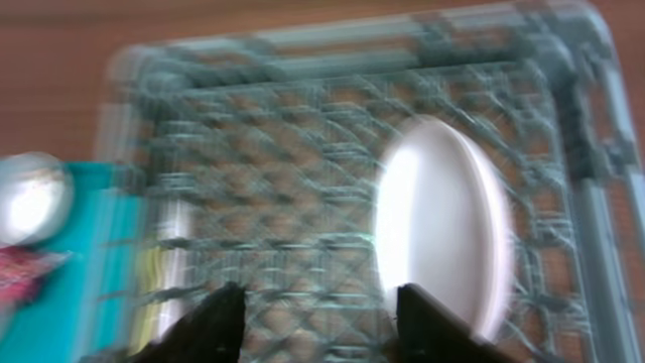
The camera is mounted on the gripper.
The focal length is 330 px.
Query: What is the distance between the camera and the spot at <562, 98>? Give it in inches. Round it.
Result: 13 inches.
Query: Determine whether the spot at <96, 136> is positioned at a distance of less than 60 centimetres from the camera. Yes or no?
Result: Yes.
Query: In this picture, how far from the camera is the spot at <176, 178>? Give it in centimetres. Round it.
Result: 41 centimetres.
